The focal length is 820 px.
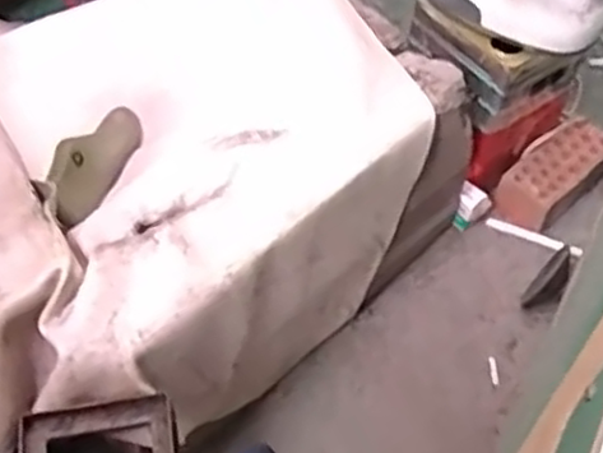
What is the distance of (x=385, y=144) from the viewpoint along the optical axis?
4.087 ft

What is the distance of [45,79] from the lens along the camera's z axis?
150.5 cm

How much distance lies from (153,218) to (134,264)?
0.241 ft

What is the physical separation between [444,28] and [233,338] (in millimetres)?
661

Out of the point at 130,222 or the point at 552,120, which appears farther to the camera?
the point at 552,120

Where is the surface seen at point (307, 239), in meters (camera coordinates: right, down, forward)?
(0.009, 0.018, 1.176)

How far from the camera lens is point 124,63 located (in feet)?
4.948

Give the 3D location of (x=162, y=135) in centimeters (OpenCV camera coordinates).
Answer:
(-21.4, -13.9, 127.3)

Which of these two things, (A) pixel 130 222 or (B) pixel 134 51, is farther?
(B) pixel 134 51

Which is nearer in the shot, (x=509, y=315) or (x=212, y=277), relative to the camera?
(x=212, y=277)

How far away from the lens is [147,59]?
4.901 feet

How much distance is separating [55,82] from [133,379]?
0.713m

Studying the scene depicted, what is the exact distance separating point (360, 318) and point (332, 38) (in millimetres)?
475

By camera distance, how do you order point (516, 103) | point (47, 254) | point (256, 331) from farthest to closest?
point (516, 103), point (256, 331), point (47, 254)

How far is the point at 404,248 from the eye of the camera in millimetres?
1449

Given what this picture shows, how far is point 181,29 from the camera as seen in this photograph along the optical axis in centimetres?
149.2

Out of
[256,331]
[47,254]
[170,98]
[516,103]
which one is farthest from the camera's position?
[516,103]

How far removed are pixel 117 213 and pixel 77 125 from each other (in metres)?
0.392

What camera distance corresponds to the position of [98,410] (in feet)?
3.378

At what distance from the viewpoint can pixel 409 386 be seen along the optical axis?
1362mm

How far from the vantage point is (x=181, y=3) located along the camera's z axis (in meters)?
1.522

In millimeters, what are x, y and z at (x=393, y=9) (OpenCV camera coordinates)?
(210, -497, 1920)

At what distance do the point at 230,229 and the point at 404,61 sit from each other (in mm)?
448
